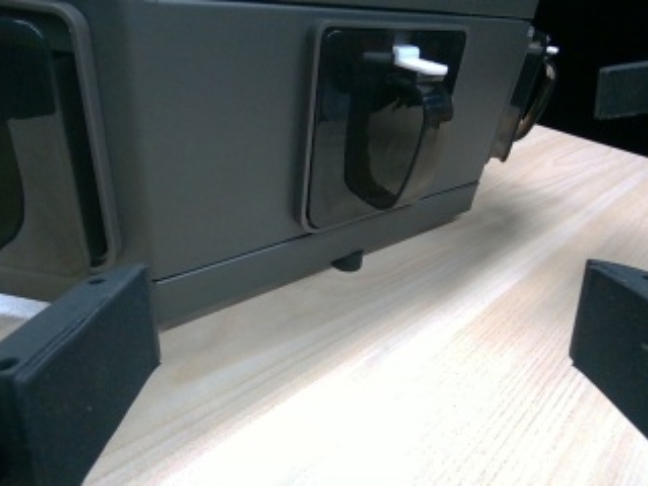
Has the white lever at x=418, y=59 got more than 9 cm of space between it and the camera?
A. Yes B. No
A.
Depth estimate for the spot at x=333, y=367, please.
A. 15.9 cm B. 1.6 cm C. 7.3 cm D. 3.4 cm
A.
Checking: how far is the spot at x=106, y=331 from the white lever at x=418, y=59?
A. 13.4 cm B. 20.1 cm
A.
